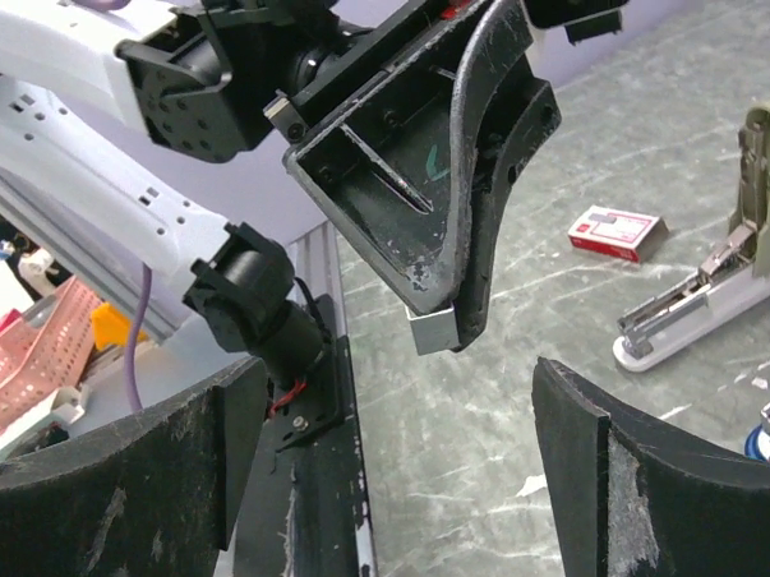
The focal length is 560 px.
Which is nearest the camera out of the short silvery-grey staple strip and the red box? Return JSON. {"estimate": "short silvery-grey staple strip"}
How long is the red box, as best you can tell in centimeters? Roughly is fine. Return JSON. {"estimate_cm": 7}
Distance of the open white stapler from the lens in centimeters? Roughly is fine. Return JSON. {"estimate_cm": 34}
